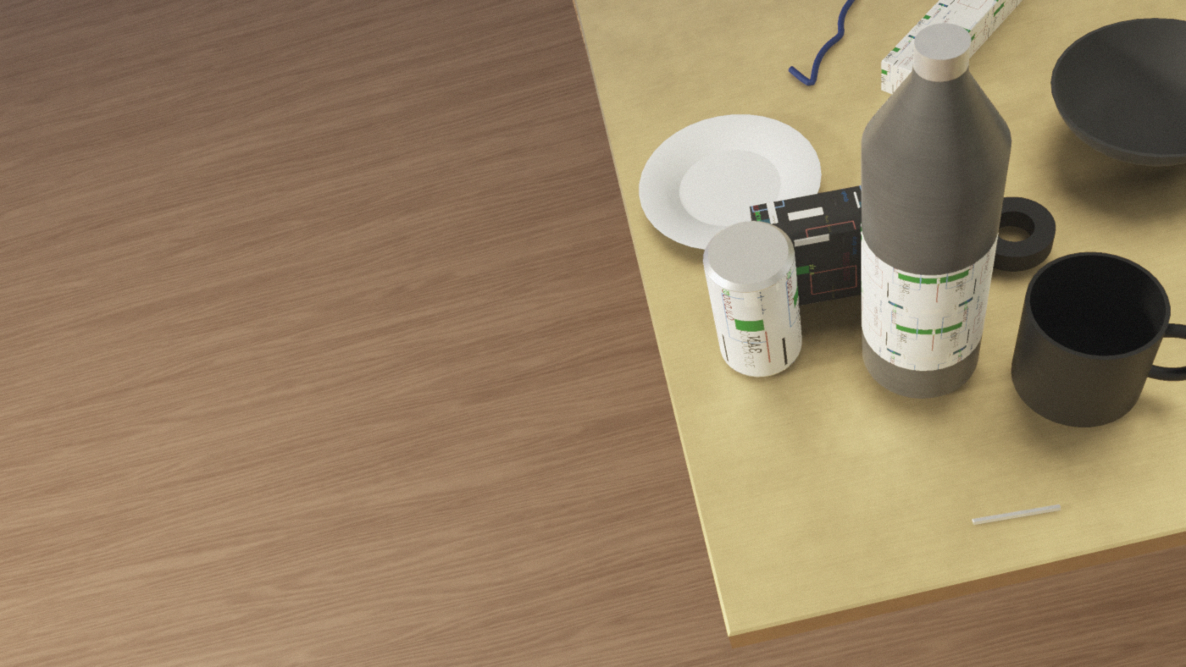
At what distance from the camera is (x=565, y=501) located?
1.787 meters

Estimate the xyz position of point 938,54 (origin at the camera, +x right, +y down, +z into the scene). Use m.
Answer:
(0.189, -0.153, 0.584)

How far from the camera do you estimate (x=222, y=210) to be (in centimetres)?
238.0

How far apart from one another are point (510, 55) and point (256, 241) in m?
0.721

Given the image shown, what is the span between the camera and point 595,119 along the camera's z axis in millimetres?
2297

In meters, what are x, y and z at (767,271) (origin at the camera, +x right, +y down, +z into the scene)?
(0.124, -0.044, 0.760)

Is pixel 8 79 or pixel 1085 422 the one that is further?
pixel 8 79

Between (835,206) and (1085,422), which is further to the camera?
(835,206)

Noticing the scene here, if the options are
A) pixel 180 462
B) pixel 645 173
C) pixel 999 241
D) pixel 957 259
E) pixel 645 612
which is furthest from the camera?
pixel 180 462

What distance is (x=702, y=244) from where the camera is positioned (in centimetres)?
92.6

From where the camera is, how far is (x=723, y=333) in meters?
0.824

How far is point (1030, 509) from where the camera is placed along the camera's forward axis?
0.744 metres

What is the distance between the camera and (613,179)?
2185mm

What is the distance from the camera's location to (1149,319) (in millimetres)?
748

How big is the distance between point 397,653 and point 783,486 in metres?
1.081

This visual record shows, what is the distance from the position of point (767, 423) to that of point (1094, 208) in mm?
332

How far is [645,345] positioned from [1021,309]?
112.0 centimetres

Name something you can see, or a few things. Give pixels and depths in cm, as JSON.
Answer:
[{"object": "plate", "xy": [724, 174], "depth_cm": 98.0}]
